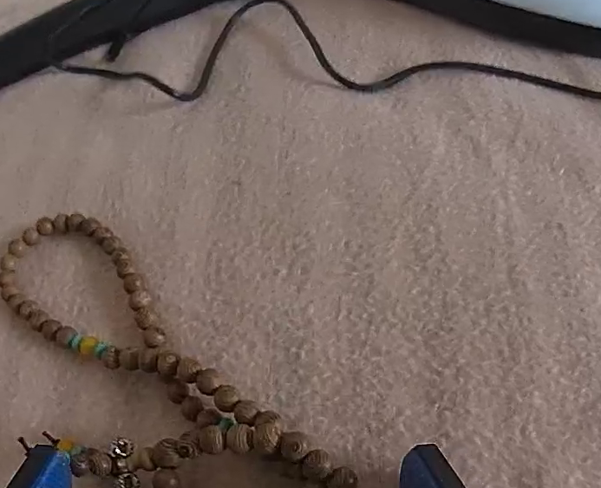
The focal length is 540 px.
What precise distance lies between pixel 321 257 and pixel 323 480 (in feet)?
0.23

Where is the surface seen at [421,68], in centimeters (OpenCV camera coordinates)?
(5.2, -7.4, 21.3)

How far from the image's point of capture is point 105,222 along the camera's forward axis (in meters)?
0.17

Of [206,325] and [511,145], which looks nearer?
[206,325]

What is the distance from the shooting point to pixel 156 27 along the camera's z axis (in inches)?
9.93

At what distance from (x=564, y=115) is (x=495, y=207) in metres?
0.07

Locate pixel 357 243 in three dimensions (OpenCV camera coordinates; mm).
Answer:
(17, 0, 163)

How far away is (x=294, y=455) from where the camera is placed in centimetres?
11.1

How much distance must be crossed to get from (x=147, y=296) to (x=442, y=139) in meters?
0.12

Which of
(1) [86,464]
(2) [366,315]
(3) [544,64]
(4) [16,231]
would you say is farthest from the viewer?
(3) [544,64]

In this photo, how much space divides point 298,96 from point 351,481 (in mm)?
149

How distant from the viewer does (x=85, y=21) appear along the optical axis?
0.779 feet

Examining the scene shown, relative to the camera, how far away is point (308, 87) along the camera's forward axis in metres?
0.21

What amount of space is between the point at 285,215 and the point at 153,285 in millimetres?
47

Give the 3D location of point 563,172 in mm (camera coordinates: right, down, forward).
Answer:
(96, -28, 177)

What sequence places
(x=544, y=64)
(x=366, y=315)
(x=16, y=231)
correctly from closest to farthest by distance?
(x=366, y=315), (x=16, y=231), (x=544, y=64)

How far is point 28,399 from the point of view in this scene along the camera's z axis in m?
0.14

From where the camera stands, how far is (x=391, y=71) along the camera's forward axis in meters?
0.21

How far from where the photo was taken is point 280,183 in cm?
18.0

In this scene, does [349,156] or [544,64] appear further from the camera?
[544,64]

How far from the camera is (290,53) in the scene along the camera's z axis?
8.89 inches

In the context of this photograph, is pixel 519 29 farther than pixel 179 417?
Yes

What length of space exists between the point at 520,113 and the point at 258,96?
10.5 cm
